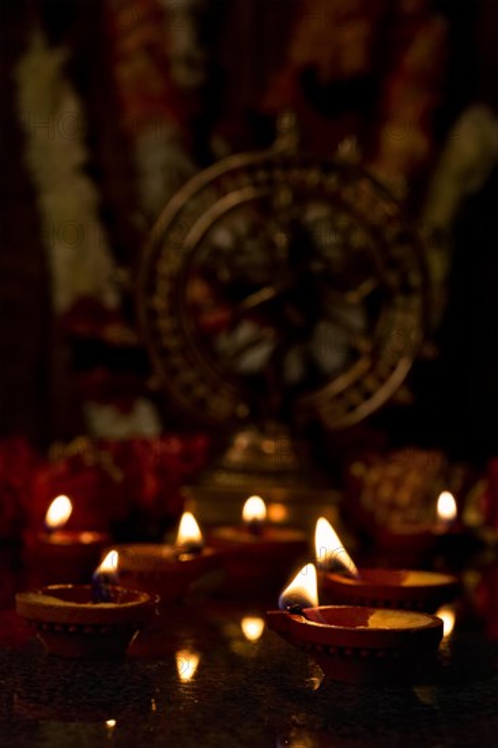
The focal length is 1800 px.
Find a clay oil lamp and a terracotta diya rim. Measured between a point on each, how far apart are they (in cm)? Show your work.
Clay oil lamp: at (357, 635), depth ≈ 74.2 cm
Terracotta diya rim: at (359, 627), depth ≈ 76.0 cm
Gap in the image plane ≈ 0.2 cm
Depth gap = 76.0 - 74.2 = 1.8 cm
Distance = sqrt(gap in the image plane^2 + depth gap^2) = sqrt(0.2^2 + 1.8^2) = 1.8 cm
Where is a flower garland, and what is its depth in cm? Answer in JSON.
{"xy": [72, 214], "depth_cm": 145.2}
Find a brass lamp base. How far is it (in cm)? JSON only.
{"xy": [263, 479], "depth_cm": 116.1}
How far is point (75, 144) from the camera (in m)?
1.455
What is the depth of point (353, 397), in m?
1.271
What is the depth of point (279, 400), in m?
1.221
